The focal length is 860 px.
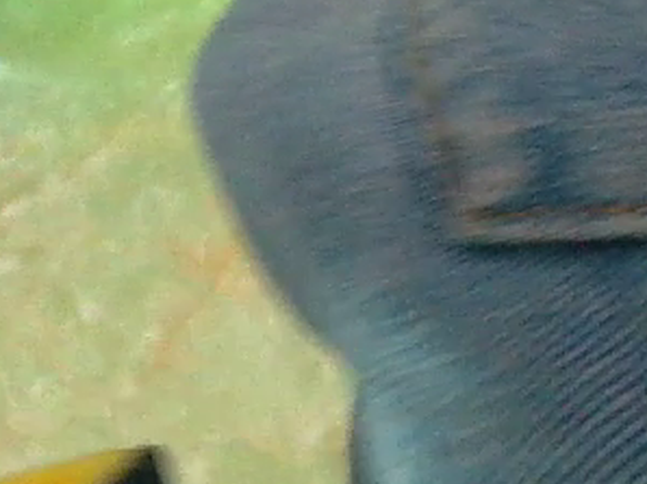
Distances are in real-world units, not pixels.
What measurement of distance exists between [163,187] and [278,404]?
0.332 ft

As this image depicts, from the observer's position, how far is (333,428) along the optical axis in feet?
0.951

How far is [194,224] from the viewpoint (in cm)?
33.7

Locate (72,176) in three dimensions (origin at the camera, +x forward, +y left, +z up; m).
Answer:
(0.374, 0.103, 0.028)

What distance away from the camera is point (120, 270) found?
1.150 ft

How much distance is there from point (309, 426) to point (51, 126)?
0.601 feet

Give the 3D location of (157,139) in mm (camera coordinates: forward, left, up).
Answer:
(355, 66, 41)

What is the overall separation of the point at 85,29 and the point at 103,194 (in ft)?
0.261

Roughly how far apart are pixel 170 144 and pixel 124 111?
3.1cm

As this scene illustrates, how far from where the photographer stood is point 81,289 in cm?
35.9

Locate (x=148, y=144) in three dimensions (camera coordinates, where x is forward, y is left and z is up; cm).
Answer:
(35.6, 6.9, 4.0)

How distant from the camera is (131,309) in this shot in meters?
0.344

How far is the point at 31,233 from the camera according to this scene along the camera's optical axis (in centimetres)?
37.9

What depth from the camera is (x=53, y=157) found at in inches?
15.06

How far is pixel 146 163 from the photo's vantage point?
35.5 centimetres

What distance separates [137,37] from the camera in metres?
0.372
